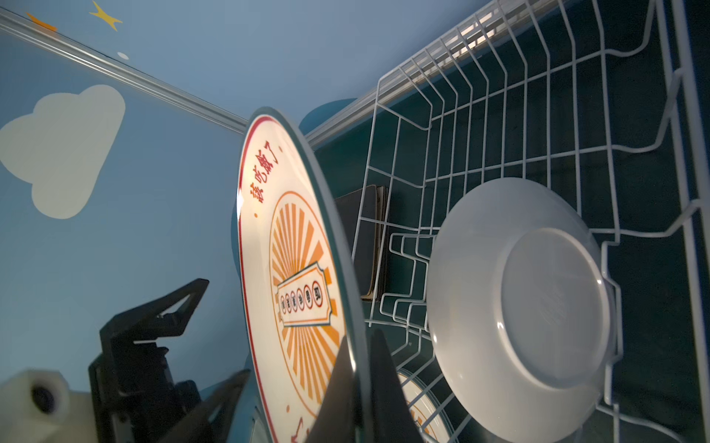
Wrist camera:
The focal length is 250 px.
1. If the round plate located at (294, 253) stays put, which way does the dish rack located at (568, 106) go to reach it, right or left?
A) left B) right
A) left
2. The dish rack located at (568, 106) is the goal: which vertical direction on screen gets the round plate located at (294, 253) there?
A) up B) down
A) up
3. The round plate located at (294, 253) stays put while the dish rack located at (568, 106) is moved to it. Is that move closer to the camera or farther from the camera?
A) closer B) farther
A) closer
